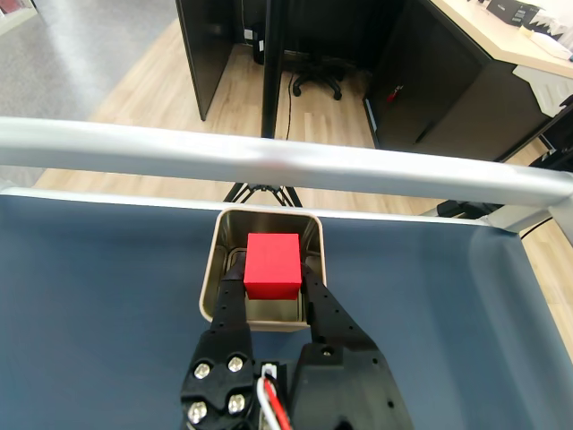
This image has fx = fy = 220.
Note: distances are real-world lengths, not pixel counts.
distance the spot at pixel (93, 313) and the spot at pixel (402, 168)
Straight line: 27.0 cm.

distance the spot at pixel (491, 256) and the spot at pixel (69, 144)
Straight line: 40.5 cm.

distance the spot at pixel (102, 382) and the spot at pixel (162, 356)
Straight line: 4.1 cm.

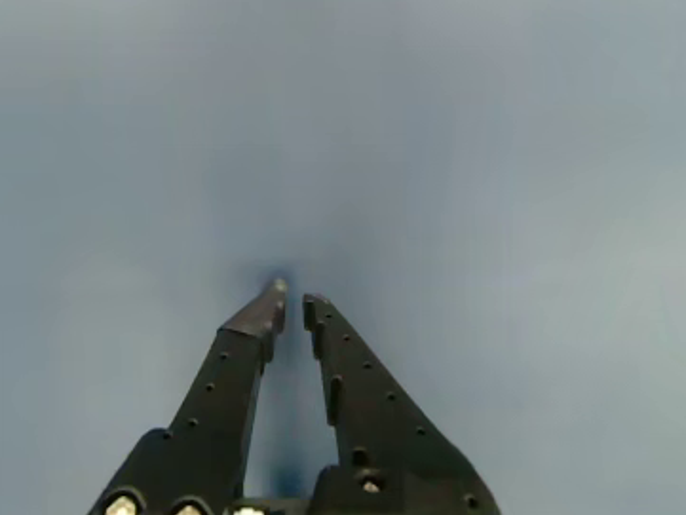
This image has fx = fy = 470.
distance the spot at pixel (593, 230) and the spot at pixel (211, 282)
Straight line: 12.8 cm.

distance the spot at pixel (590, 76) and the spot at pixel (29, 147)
Straight line: 18.8 cm.

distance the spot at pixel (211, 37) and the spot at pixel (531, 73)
Straight line: 10.7 cm.

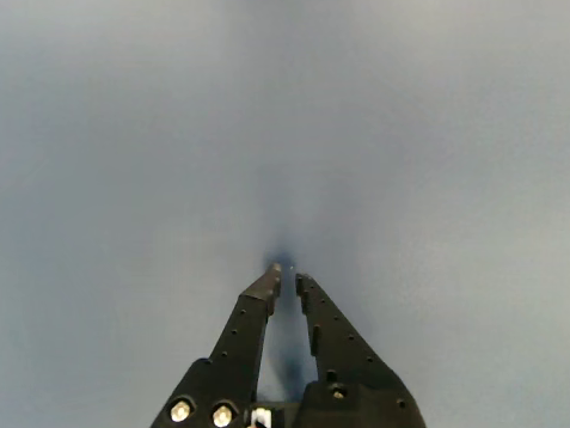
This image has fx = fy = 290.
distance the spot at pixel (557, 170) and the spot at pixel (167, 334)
Straight line: 21.4 cm.

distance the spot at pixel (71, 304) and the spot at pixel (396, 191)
Straight line: 18.0 cm.

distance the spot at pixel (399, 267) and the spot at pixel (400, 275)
Straight line: 0.4 cm.

